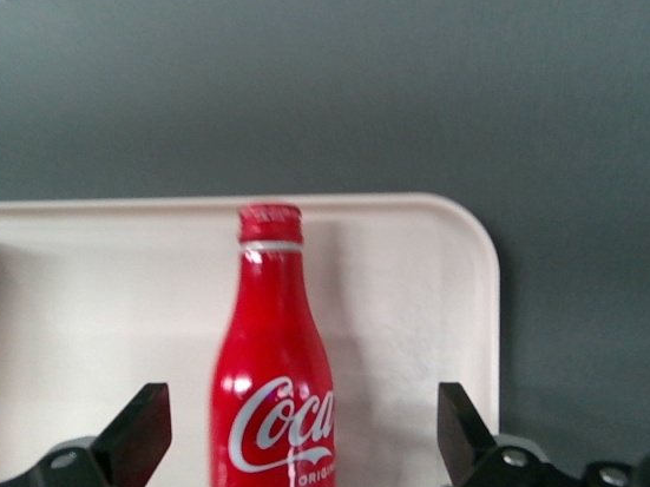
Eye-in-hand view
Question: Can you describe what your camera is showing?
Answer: A red bottle with white lettering lies on a pale tray over a dark grey surface, with my two black gripper fingers at the lower edges.

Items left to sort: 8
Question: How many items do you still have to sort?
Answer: I have 8 items left to sort.

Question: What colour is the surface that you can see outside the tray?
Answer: Dark grey

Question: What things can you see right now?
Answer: A Coca-Cola bottle, a tray and gripper fingers

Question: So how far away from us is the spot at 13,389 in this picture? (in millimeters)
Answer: 269 mm

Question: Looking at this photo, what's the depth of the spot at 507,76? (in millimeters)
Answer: 224 mm

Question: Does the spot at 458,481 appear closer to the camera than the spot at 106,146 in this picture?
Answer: yes

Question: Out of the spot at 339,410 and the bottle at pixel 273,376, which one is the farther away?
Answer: the spot at 339,410

